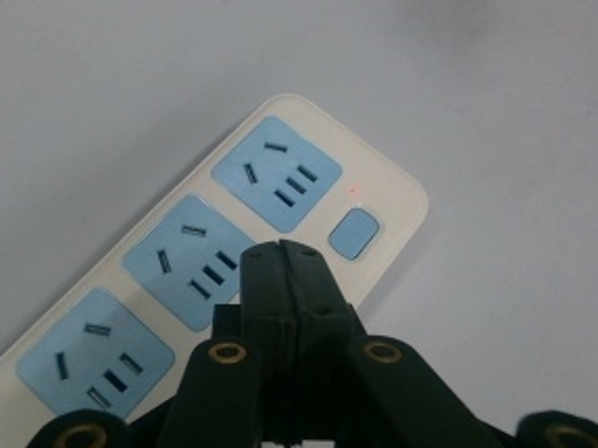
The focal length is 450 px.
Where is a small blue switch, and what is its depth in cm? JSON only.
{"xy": [355, 230], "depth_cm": 14.9}
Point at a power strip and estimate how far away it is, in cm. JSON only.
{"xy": [211, 282], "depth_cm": 13.9}
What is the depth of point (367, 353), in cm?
7.2
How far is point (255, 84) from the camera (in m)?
0.201
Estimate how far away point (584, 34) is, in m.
0.223
